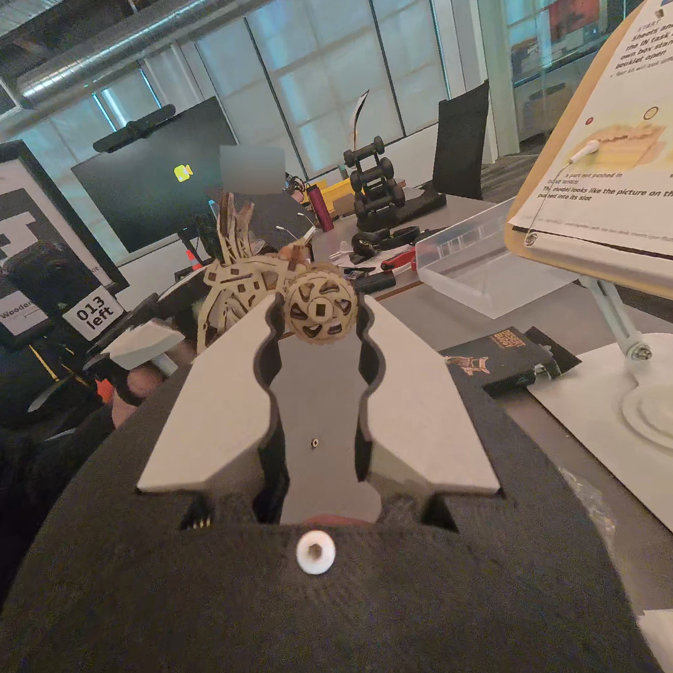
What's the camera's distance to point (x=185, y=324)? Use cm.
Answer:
about 25.8 centimeters
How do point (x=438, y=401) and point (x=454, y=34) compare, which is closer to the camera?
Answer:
point (x=438, y=401)
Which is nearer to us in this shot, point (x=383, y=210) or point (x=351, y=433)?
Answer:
point (x=351, y=433)
